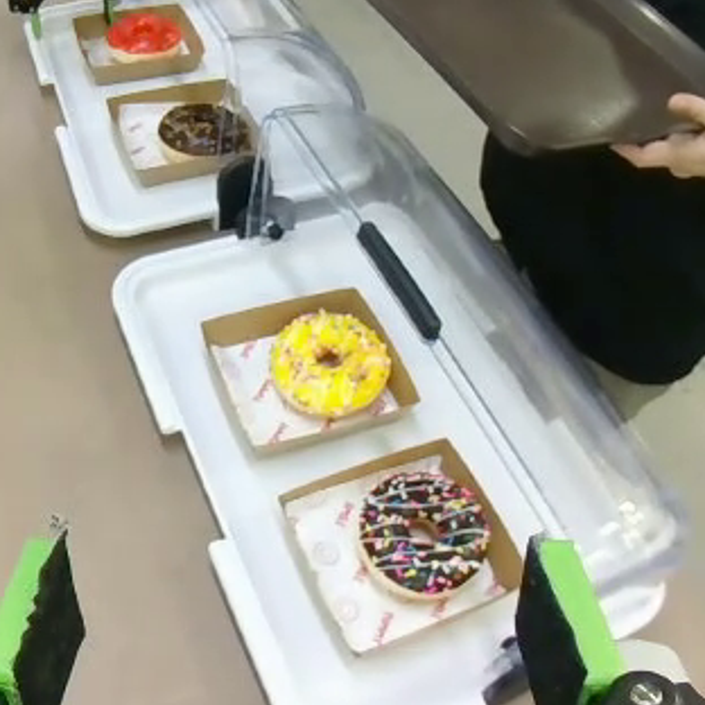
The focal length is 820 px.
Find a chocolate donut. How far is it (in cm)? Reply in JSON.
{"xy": [421, 523], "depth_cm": 55.0}
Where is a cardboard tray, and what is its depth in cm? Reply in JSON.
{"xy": [254, 324], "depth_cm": 68.1}
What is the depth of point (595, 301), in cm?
77.2
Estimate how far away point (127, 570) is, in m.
0.560
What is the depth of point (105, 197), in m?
0.789
